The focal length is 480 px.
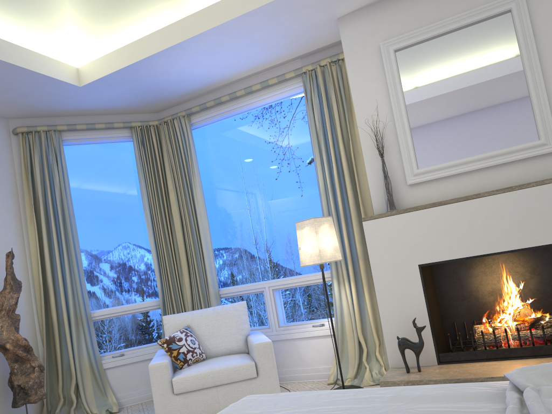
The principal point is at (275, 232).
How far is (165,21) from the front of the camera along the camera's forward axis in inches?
132

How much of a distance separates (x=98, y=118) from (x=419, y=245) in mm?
2956

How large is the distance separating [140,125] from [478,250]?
2992mm

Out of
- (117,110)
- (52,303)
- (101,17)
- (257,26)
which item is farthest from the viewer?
(117,110)

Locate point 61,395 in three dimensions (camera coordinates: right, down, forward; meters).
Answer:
(-1.67, 1.27, 3.71)

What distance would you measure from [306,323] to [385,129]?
1.61 meters

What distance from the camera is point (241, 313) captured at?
357 cm

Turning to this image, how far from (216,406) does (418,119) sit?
2.21 metres

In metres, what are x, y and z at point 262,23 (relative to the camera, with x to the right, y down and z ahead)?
(-0.09, -1.37, 3.14)

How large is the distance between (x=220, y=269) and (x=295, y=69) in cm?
178

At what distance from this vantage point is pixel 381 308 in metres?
3.01

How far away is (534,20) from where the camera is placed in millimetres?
2724

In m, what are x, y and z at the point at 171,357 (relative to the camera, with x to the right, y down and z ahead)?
(-0.70, 0.84, 3.20)

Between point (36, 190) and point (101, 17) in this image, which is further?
point (36, 190)

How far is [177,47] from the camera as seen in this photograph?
10.7 feet

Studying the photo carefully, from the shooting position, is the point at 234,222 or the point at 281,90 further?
the point at 234,222

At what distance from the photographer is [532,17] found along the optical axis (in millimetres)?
2728

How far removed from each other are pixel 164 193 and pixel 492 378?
299 cm

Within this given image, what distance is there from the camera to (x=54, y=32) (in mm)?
3391

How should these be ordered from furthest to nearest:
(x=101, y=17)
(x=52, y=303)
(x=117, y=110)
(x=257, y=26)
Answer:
(x=117, y=110)
(x=52, y=303)
(x=101, y=17)
(x=257, y=26)

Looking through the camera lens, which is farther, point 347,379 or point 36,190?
point 36,190

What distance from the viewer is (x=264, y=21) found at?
311 centimetres

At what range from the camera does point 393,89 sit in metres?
3.04
